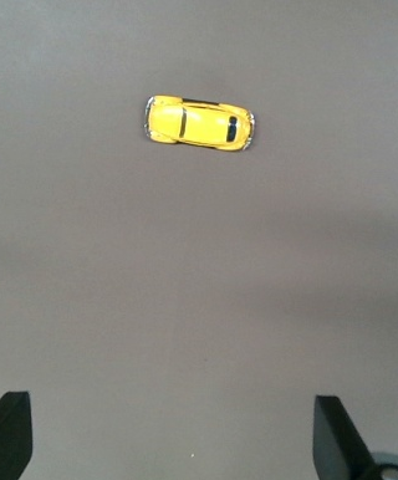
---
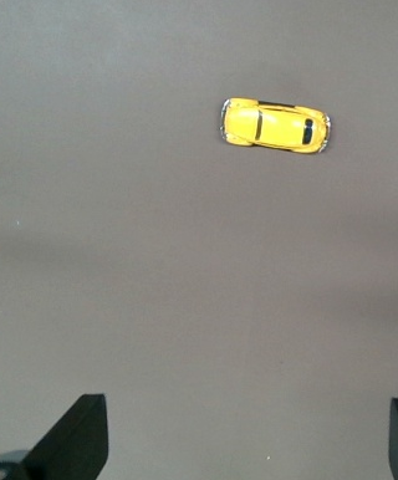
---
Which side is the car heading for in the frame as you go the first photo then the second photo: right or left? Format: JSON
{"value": "right"}

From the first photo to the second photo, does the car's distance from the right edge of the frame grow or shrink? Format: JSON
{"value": "shrink"}

